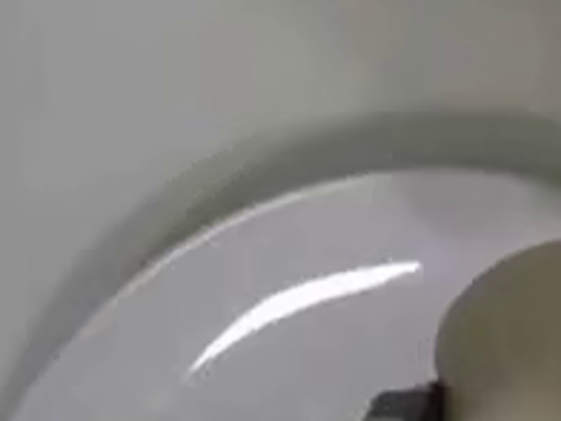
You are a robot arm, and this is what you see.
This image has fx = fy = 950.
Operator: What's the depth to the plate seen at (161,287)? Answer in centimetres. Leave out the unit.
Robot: 33.1
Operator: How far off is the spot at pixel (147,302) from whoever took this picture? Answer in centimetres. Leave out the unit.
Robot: 33.2
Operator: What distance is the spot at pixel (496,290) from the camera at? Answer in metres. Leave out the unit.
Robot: 0.219
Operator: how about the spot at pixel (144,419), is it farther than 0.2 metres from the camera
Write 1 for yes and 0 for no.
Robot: 1
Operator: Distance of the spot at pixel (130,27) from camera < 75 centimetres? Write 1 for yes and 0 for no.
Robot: 1
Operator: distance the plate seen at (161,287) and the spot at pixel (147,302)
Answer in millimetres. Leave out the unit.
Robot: 6
